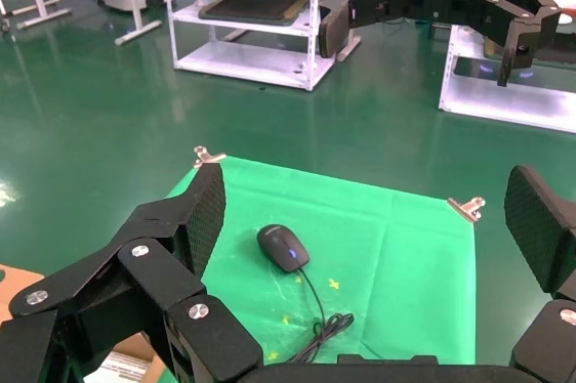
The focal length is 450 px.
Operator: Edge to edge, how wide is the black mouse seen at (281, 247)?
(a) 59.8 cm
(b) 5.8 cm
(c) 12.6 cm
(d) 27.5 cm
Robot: b
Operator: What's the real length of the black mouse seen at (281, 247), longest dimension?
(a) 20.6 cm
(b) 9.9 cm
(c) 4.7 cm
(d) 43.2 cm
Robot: b
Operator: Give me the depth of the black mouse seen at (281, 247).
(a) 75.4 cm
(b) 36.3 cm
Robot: a
